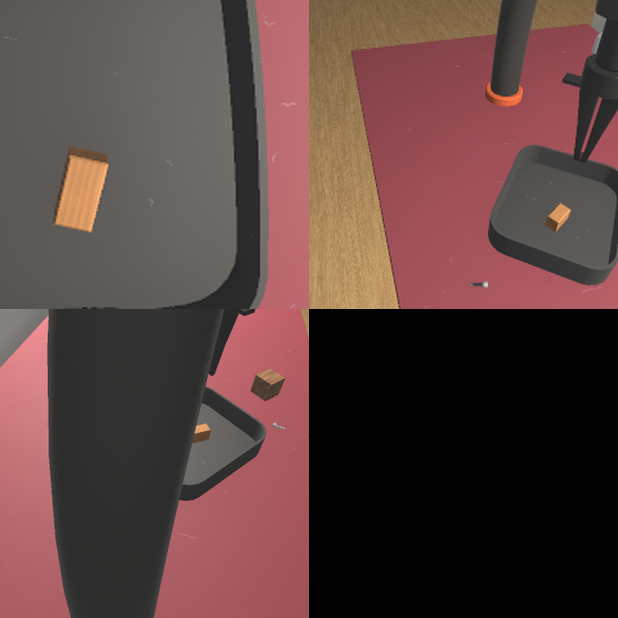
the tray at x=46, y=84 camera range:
0.260 metres
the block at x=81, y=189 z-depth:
0.248 metres
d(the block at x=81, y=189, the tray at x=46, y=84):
0.061 metres
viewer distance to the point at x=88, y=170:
0.246 metres
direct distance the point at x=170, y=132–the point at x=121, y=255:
0.079 metres
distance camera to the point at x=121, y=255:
0.287 metres
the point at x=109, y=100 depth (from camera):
0.267 metres
